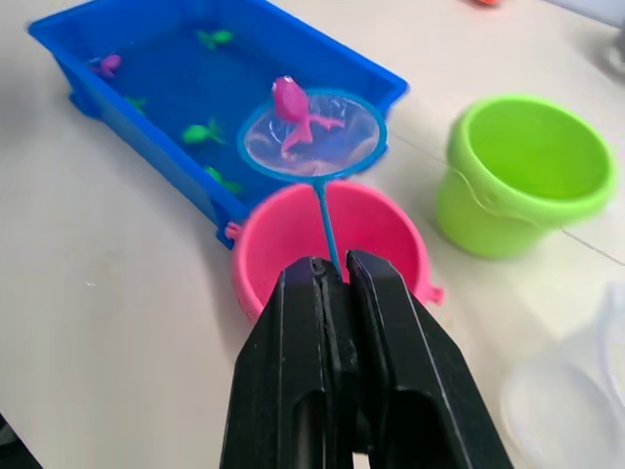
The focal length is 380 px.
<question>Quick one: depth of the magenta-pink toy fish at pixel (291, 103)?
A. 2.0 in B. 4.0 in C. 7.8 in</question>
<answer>C</answer>
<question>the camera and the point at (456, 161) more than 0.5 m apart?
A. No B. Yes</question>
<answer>A</answer>
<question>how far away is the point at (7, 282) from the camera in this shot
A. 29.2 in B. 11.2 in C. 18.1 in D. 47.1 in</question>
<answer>B</answer>
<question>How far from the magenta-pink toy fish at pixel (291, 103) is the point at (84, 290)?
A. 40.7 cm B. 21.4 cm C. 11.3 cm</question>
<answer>B</answer>
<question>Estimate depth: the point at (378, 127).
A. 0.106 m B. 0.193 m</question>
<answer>B</answer>
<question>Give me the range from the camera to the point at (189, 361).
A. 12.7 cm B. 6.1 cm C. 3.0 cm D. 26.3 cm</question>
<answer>D</answer>
